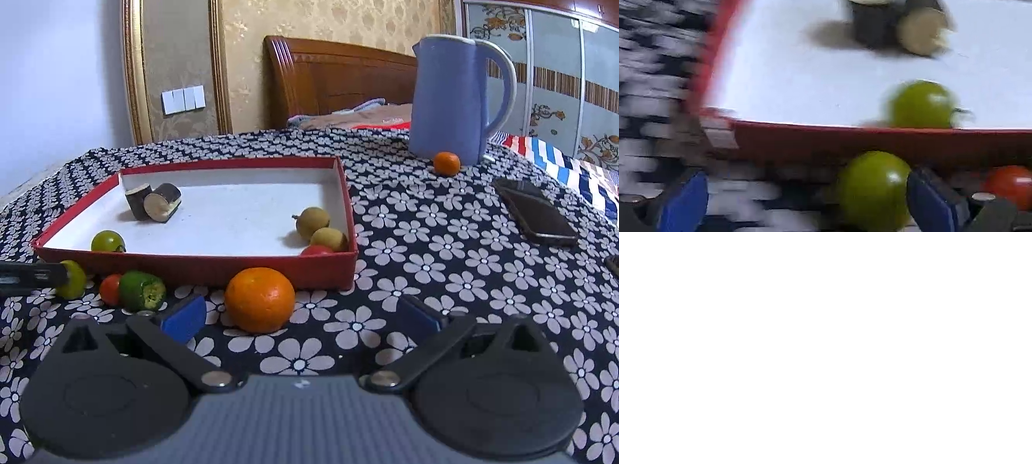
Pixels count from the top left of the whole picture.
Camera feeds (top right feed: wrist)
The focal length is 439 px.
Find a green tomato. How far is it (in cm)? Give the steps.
Location: (922, 105)
Edges: (887, 104), (957, 105)
Apparent size = √((957 - 887)² + (105 - 104)²) = 70 px
Real size ≈ 3.5 cm
Depth = focal length × real size / apparent size = 439 × 3.5 / 70 = 21.9 cm
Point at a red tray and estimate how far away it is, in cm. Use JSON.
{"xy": [928, 141], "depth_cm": 18.5}
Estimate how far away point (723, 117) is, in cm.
18.2
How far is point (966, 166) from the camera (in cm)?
19.6
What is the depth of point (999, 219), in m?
0.085
